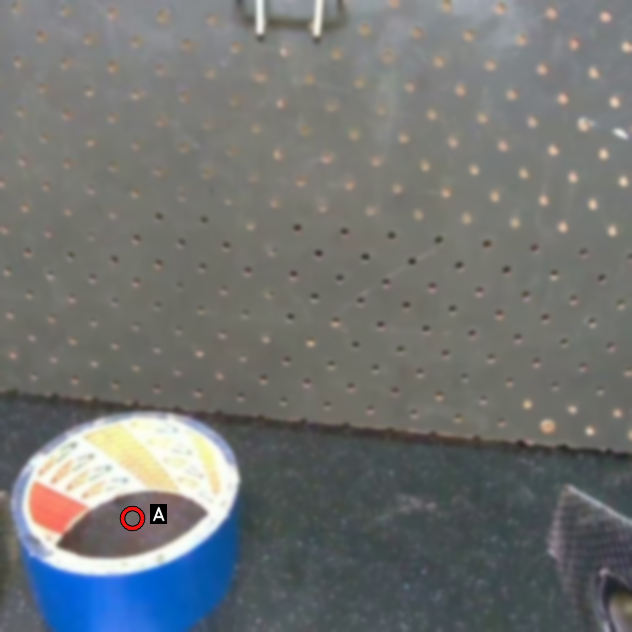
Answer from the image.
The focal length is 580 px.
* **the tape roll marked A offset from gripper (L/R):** 7.8 cm left
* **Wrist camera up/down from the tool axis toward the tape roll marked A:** down
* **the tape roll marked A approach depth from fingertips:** 12.8 cm
